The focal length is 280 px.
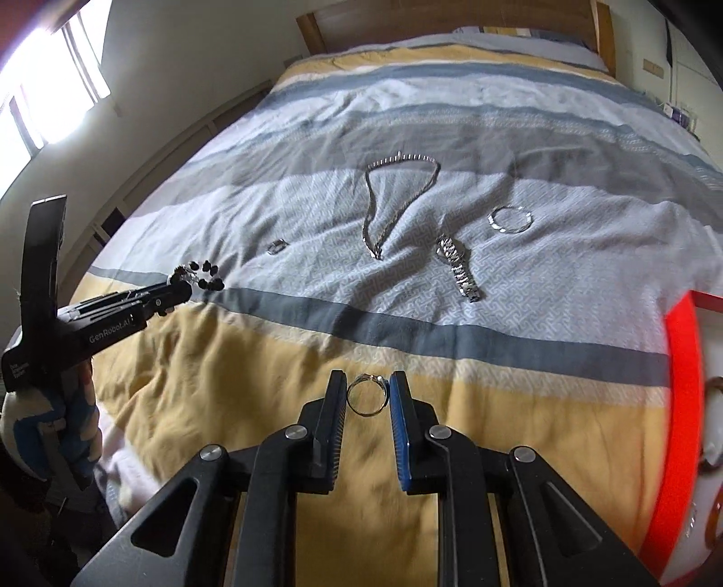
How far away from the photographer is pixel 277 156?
1.389 ft

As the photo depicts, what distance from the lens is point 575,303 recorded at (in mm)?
154

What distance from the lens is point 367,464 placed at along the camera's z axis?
141 millimetres

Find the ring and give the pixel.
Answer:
(368, 397)

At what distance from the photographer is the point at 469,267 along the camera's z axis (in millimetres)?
200

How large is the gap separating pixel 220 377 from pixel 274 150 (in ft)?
1.444

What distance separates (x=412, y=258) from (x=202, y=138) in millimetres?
1755

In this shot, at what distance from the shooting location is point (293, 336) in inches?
7.86

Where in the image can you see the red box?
(680, 406)

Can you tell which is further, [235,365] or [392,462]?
[235,365]

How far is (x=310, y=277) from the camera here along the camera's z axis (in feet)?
0.741

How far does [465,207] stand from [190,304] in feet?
0.944

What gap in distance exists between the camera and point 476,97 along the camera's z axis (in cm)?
40.6

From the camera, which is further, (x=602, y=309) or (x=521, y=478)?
(x=602, y=309)

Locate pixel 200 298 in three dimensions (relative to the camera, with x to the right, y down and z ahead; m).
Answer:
(-0.174, -0.010, 0.254)

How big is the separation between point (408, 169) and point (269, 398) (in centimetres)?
26.8

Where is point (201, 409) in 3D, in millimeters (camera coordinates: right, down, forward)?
(-130, 80, 180)

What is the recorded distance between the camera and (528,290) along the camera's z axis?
6.80 inches

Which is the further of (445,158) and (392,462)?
(445,158)
